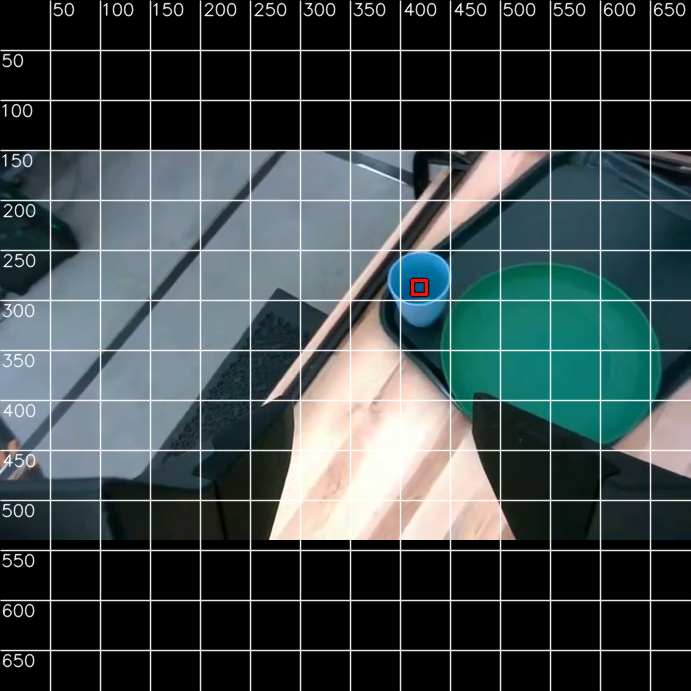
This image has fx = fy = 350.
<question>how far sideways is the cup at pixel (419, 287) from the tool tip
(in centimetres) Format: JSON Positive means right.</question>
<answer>{"right_cm": 9.2}</answer>
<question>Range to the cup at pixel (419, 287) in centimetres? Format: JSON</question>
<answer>{"estimate_cm": 51.1}</answer>
